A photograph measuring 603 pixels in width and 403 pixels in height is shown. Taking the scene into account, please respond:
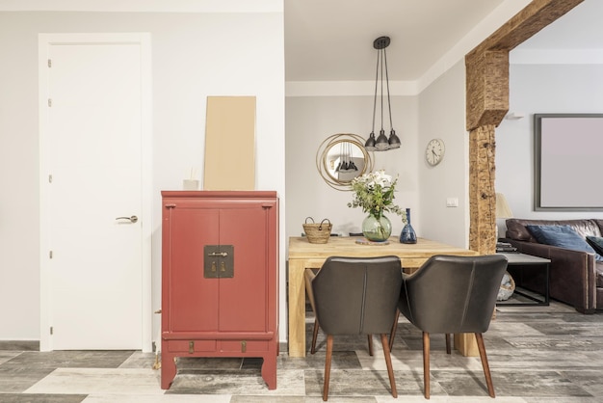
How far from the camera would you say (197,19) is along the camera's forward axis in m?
2.40

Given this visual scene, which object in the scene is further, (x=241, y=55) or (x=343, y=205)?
(x=343, y=205)

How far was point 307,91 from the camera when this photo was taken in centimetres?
438

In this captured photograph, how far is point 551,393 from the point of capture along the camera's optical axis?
1800 millimetres

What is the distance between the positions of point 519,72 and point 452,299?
415cm

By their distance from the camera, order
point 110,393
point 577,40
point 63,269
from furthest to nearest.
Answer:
point 577,40 > point 63,269 > point 110,393

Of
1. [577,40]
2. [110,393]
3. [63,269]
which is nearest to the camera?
[110,393]

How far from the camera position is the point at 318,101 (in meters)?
4.39

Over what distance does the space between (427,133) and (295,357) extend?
3327mm

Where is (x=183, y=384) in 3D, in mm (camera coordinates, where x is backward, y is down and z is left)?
(-1919, 1191, 770)

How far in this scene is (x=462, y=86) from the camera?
323cm

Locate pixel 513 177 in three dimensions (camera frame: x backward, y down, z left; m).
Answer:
(-4.23, -0.34, -3.05)

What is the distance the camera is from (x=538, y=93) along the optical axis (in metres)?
4.22

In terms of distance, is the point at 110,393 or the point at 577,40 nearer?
the point at 110,393

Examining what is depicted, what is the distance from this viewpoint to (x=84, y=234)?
234 cm

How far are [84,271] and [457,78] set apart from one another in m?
4.14

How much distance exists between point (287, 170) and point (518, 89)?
3531 mm

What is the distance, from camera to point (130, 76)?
2.37 meters

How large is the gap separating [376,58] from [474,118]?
1.45 m

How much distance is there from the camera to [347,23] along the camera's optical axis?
299 centimetres

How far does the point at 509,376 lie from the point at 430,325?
794 mm

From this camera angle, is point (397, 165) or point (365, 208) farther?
point (397, 165)

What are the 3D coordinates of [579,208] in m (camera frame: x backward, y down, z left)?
(-4.17, 0.10, -3.94)
